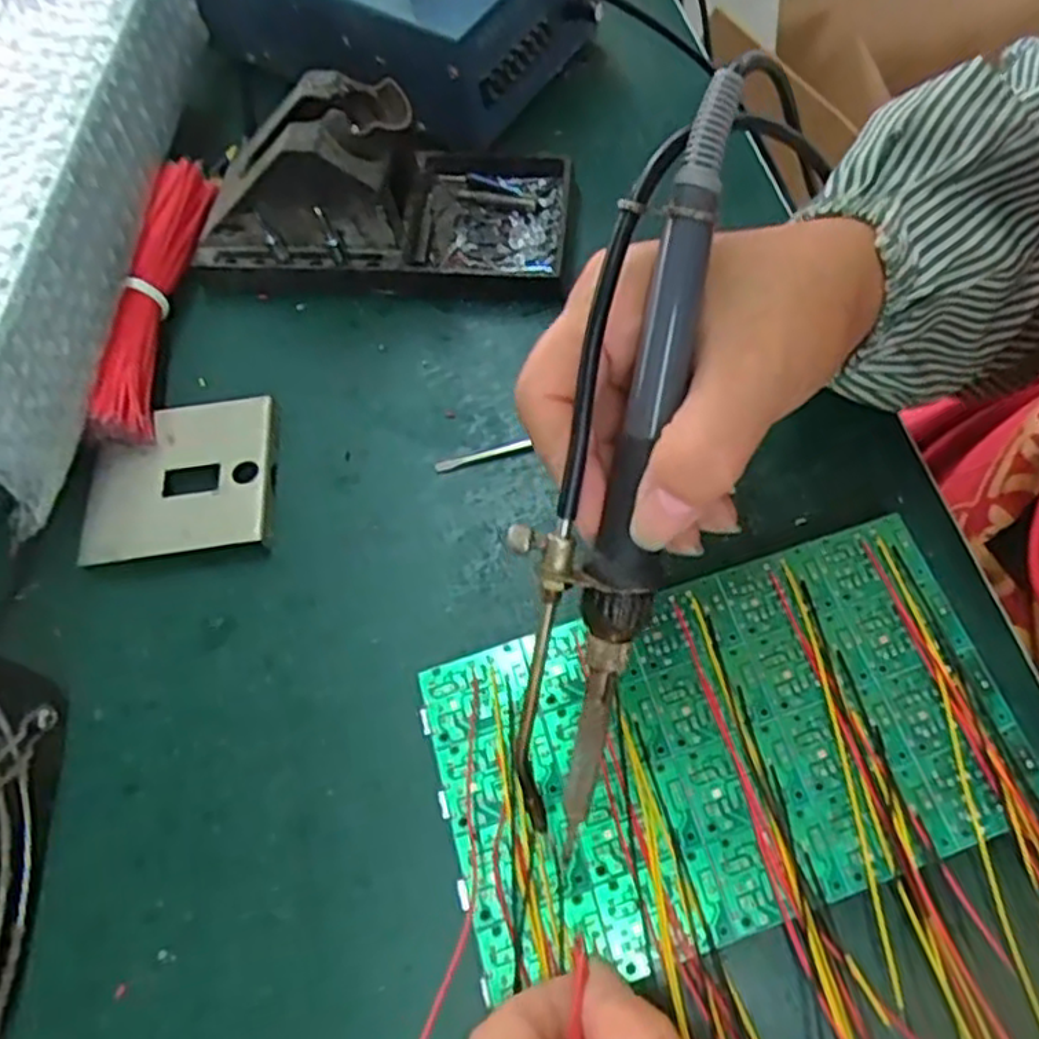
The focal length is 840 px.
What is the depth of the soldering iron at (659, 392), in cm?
21.6
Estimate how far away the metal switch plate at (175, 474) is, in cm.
32.0
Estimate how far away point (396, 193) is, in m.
0.327
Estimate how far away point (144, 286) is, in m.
0.338
